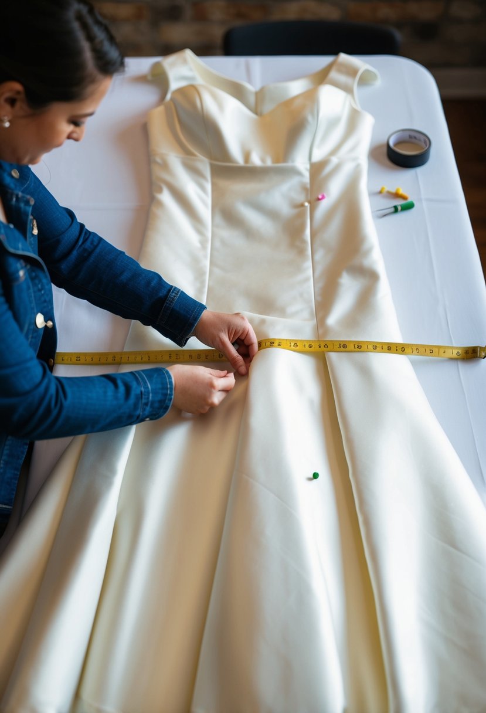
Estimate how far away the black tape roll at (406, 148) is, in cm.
192.6
